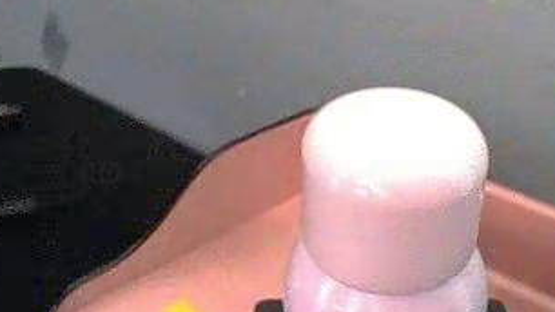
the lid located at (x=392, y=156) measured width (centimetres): 3.1
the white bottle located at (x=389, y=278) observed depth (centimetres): 12.2
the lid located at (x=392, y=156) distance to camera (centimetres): 11.7
